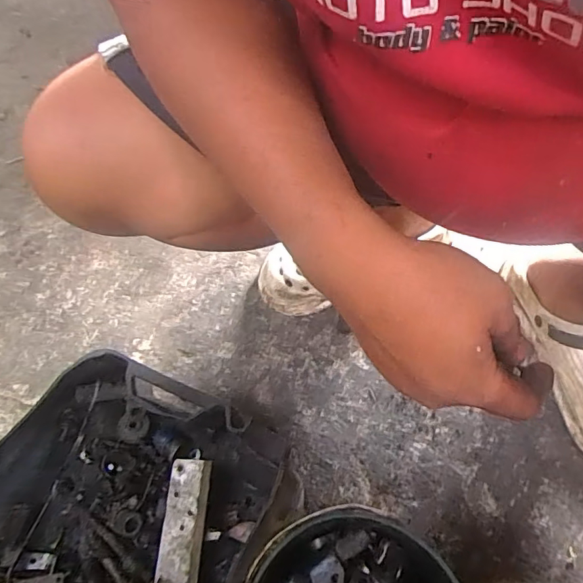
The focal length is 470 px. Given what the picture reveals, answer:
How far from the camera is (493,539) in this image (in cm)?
53.4

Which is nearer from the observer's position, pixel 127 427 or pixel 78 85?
pixel 78 85

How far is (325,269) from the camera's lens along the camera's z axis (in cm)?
26.7

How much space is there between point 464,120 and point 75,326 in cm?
63.2

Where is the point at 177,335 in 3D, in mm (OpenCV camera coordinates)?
(-162, 62, 699)

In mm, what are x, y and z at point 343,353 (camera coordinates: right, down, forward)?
(75, 86, 663)

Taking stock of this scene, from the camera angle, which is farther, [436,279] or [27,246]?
[27,246]

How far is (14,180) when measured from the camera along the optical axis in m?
0.89

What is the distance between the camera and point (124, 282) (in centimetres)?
75.0

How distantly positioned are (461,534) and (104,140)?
1.781ft

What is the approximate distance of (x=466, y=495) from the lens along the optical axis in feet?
1.83

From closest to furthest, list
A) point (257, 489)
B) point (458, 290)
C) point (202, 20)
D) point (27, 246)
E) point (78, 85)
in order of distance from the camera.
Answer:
point (458, 290), point (202, 20), point (78, 85), point (257, 489), point (27, 246)

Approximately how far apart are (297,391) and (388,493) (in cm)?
16.9

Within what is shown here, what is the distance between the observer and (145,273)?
29.88 inches

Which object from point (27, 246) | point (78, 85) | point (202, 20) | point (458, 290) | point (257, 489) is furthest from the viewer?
point (27, 246)

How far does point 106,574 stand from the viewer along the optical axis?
0.53 metres

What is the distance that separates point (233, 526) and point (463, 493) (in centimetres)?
27.1

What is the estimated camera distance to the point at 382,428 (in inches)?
23.95

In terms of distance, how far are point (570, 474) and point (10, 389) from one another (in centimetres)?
72.4

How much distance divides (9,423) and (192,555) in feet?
1.00

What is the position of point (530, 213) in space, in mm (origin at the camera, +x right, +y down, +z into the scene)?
(153, -50, 291)

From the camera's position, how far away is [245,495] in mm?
568

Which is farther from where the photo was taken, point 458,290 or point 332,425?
point 332,425
